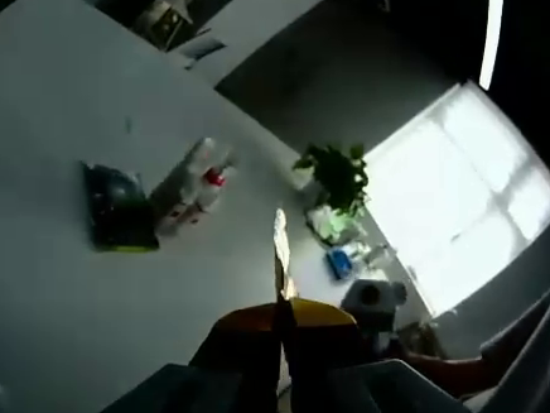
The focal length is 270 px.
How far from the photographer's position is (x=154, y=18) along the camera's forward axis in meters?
3.230

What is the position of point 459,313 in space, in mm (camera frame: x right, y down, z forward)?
(1702, 1063, 1929)

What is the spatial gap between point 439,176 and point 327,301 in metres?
2.163

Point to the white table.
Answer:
(40, 254)

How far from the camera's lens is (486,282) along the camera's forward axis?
6.094 feet

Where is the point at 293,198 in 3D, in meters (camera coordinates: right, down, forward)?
(0.079, -0.033, 1.166)

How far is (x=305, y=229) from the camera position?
41.80 inches

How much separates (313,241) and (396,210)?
178.0 cm

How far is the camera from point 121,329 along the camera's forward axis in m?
0.272

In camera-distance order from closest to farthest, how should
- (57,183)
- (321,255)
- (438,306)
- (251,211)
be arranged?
(57,183), (251,211), (321,255), (438,306)

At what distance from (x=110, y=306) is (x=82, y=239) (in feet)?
0.316

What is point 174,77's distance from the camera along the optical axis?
85.8cm

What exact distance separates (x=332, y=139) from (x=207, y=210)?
263.6 cm

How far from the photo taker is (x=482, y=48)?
6.212ft

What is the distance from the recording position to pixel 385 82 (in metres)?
2.635

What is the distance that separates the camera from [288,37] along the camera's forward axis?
3294 mm

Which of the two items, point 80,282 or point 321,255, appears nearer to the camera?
point 80,282

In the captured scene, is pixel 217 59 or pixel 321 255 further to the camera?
pixel 217 59
